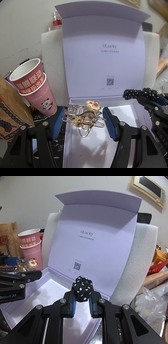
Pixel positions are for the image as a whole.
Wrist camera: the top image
the spot at (29,111) or the spot at (55,71) nearer to camera
Tell me briefly.
Answer:
The spot at (55,71) is closer to the camera.
the spot at (105,94) or the spot at (32,74) nearer to camera
Tell me briefly.
Answer:
The spot at (32,74) is closer to the camera.
What's the length of the vector from the spot at (90,131) to the open white cardboard box near (140,111)? Measure in millimetres. Tell me briefly.
Answer:
It comes to 168 mm.
What's the camera depth reading for the open white cardboard box near (140,111)? Measure in millimetres. Tell me briefly.
Answer:
It's about 195 mm away.
The spot at (90,131) is how far from the camera? Measure in millimetres. Tell me briefly.
Answer:
Approximately 196 mm.
what is distance of the spot at (75,74) to the camera
Measure in millimetres. Tell me briefly.
Answer:
Looks like 197 mm.
What is the direct line distance between the spot at (55,71) and the spot at (105,94)? Measure in millimetres. Tell me briefly.
Answer:
Around 149 mm, point to point.
Looking at this photo, what's the depth of the spot at (140,85)? Measure in millimetres. Tell me briefly.
Answer:
I'd say 198 mm.
